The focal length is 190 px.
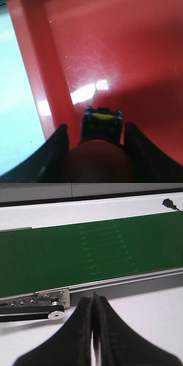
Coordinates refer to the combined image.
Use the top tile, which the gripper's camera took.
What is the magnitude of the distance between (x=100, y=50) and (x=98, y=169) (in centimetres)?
12.8

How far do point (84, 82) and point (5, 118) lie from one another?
0.094m

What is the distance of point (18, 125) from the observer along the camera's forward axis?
0.205 meters

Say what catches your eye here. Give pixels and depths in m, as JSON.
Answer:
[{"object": "red button", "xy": [99, 156], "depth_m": 0.083}, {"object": "red tray", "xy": [146, 57], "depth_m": 0.179}]

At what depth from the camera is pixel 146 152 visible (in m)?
0.081

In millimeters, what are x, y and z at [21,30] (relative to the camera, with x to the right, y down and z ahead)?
(-60, -53, 165)

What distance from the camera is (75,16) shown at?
185 millimetres

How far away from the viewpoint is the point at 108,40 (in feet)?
0.601

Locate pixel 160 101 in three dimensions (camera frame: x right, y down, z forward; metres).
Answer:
(0.067, 0.009, 0.181)

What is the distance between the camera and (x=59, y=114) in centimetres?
17.2

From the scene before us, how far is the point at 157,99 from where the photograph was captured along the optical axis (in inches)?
7.13

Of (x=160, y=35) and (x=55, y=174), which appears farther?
(x=160, y=35)

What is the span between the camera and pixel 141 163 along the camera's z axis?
0.085 metres

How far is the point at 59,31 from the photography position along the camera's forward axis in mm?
189

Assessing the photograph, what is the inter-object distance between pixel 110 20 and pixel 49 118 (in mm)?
108

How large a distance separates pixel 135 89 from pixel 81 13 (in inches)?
3.60

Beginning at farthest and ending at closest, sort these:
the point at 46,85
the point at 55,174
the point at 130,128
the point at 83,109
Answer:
the point at 83,109
the point at 46,85
the point at 130,128
the point at 55,174

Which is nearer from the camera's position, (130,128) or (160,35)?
(130,128)
